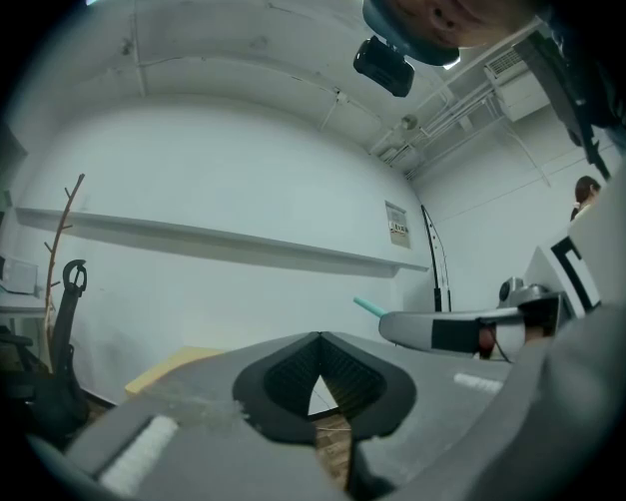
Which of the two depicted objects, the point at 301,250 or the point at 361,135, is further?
the point at 361,135

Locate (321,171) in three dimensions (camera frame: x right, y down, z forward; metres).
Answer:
(0.084, -0.742, 1.312)

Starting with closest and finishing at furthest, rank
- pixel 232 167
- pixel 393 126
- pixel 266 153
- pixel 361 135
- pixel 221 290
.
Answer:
1. pixel 221 290
2. pixel 232 167
3. pixel 266 153
4. pixel 393 126
5. pixel 361 135

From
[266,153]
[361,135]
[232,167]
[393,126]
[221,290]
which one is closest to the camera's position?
[221,290]

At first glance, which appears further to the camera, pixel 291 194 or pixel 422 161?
pixel 422 161

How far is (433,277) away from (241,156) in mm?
2572

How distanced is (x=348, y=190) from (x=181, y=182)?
54.79 inches

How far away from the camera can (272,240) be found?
96.8 cm

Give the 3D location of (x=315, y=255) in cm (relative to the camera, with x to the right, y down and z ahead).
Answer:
(2.4, 4.5, 121.9)

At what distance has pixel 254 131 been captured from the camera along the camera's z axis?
115.3 cm

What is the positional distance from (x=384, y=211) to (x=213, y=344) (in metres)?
1.91

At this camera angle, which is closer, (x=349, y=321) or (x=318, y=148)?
(x=349, y=321)

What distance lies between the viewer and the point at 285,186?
1.11m

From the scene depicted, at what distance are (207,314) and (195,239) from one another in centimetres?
51.9

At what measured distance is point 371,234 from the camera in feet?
4.37

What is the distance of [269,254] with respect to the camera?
3.513ft

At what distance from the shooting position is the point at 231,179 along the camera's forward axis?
952 millimetres

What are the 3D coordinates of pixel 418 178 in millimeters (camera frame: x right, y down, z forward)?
(1653, -1139, 1950)

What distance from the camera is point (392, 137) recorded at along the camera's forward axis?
152.5cm

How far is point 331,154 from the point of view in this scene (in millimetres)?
1455

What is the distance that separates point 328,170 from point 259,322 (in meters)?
1.43

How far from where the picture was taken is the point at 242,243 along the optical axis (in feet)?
3.33

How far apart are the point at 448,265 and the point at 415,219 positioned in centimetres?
73.9
